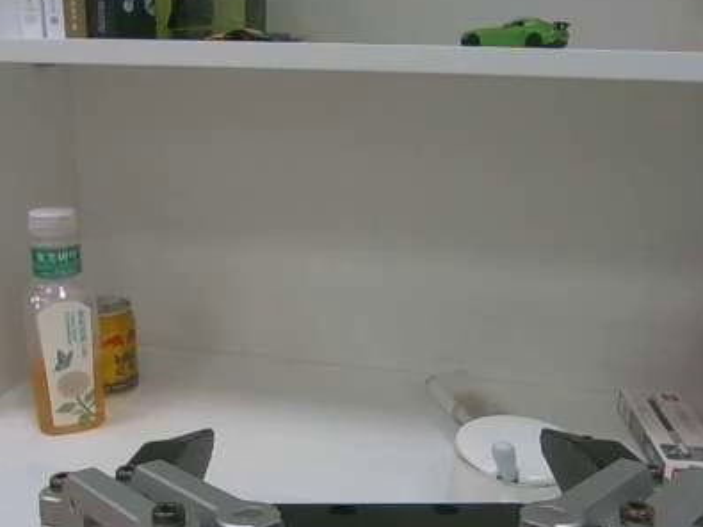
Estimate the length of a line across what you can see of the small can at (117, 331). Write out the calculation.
Physical size ≈ 9.8 cm
Opposite edges: (116, 297), (121, 391)
Apparent size = sqrt((121 - 116)^2 + (391 - 297)^2) = 94 px
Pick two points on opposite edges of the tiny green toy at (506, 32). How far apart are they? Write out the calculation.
Physical size ≈ 7.8 cm
Opposite edges: (465, 32), (568, 32)
Apparent size = 568 - 465 = 103 px
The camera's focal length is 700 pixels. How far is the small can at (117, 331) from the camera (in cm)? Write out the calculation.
Depth = focal length * physical size / apparent size = 700 * 9.8 / 94 = 73.0 cm
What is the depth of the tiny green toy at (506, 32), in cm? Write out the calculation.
Depth = focal length * physical size / apparent size = 700 * 7.8 / 103 = 53.0 cm
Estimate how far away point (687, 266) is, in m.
0.711
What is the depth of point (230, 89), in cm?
75.2
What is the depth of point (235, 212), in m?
0.789
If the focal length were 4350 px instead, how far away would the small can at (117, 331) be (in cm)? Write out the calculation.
Depth = focal length * physical size / apparent size = 4350 * 9.8 / 94 = 453.5 cm
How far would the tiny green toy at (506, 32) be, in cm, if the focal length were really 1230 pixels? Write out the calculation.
Depth = focal length * physical size / apparent size = 1230 * 7.8 / 103 = 93.1 cm
